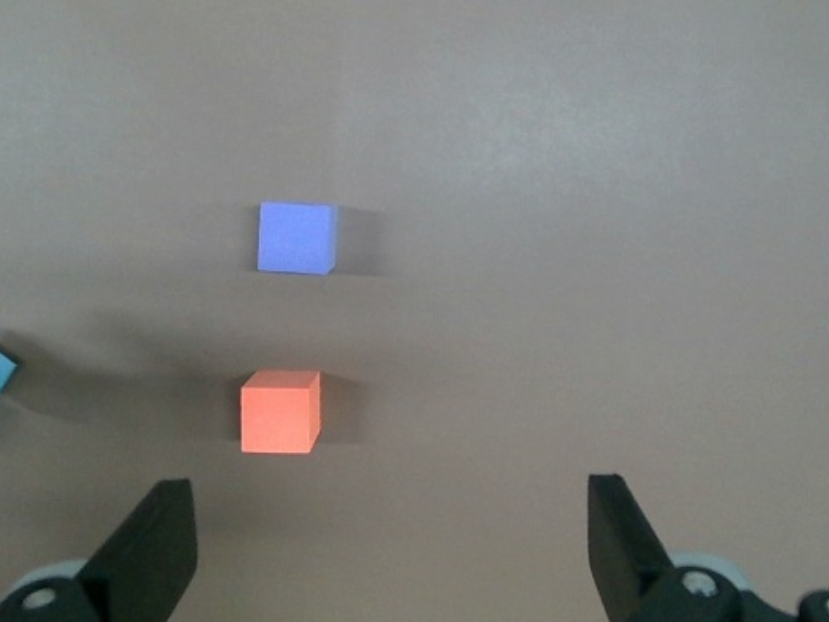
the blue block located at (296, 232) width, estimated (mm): 67
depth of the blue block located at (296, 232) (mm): 578
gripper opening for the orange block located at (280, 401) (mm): 69
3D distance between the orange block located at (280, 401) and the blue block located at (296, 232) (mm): 154
